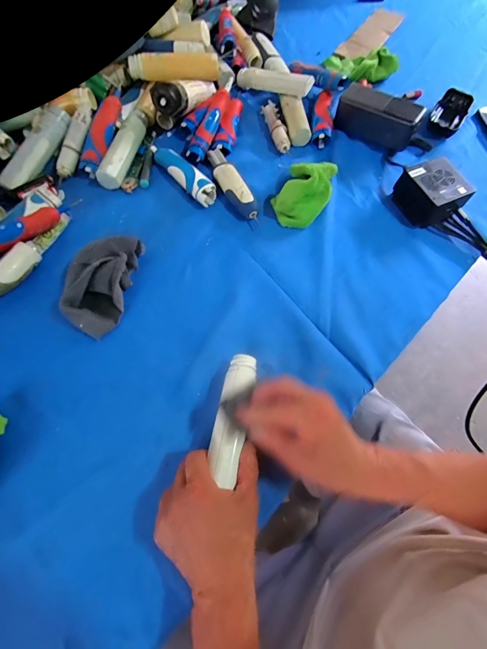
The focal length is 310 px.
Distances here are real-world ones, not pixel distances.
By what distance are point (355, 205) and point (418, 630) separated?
1.571ft

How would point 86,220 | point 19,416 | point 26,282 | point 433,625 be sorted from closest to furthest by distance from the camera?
1. point 433,625
2. point 19,416
3. point 26,282
4. point 86,220

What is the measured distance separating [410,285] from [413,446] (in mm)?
227

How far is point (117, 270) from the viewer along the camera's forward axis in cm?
37.9

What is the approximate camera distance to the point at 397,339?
389 mm

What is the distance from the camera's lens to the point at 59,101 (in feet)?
1.49

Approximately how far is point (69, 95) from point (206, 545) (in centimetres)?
60.5

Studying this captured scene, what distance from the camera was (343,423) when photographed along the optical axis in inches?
11.42

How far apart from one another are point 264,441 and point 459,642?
19.3 centimetres

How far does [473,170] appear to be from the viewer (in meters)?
0.51

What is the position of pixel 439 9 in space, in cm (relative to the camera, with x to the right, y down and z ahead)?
(43.3, -69.6, 68.2)

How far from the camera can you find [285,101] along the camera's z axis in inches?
20.40

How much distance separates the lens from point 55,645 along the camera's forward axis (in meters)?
0.27

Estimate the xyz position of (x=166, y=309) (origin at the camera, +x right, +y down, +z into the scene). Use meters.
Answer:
(-0.097, -0.019, 0.388)

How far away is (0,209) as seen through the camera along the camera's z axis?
41.7 cm

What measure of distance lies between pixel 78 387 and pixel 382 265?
16.48 inches

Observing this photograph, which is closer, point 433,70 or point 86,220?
point 86,220

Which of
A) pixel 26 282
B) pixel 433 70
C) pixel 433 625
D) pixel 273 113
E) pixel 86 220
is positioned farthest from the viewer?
pixel 433 70

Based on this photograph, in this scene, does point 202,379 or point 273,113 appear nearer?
point 202,379

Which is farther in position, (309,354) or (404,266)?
(404,266)

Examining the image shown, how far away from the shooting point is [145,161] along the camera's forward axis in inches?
18.55

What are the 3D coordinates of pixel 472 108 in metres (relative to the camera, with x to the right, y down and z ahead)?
(0.407, -0.386, 0.550)

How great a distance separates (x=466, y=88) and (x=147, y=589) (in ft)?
2.98
